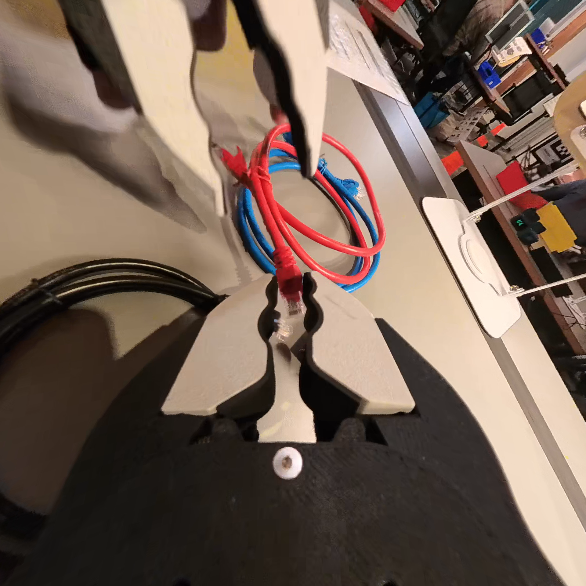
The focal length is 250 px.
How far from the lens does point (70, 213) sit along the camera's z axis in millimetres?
134

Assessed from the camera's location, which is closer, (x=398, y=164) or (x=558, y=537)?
(x=558, y=537)

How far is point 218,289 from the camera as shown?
162mm

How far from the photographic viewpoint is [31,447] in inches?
3.88

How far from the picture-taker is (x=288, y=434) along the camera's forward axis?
0.153 m

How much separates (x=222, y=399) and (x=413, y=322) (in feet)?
0.788

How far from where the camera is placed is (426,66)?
116.35 inches

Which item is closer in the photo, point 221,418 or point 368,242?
point 221,418

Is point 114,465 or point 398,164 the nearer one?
point 114,465

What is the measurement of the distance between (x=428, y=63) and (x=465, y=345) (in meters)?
4.048

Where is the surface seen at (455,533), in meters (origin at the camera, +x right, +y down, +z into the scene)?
(0.027, 0.040, 0.041)

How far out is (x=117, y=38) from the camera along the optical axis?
0.087 m

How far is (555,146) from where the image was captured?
6.164ft

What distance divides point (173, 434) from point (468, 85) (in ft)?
17.389

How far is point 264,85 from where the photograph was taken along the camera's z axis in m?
0.157

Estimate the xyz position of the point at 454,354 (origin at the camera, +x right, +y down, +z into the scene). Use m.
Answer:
(0.181, 0.069, 0.276)

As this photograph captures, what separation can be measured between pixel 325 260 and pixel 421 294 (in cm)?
13.7
